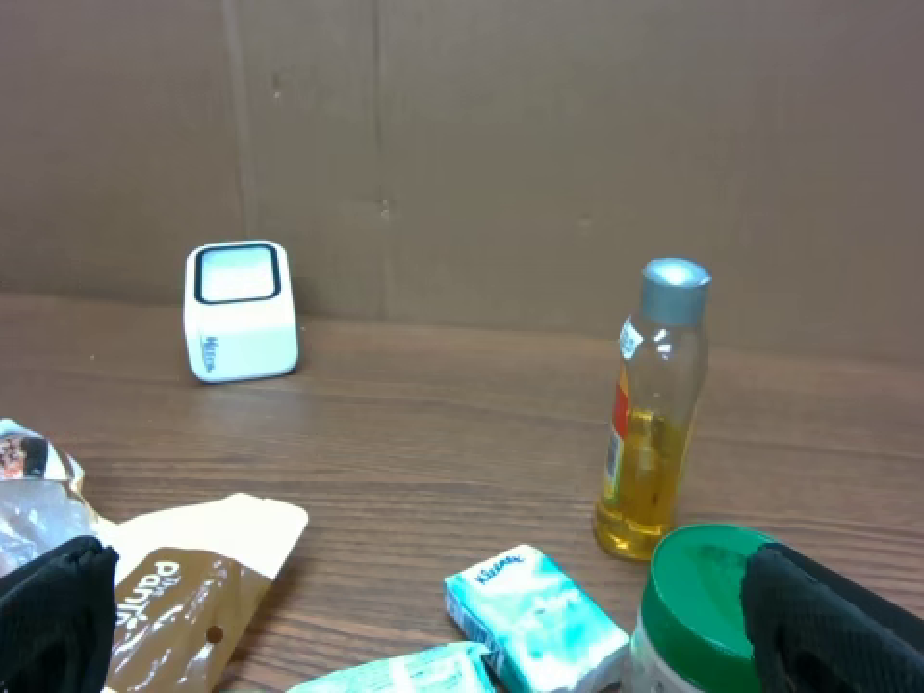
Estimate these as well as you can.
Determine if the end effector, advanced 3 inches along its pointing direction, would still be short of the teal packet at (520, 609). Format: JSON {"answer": true}
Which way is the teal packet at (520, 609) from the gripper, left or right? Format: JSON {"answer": "right"}
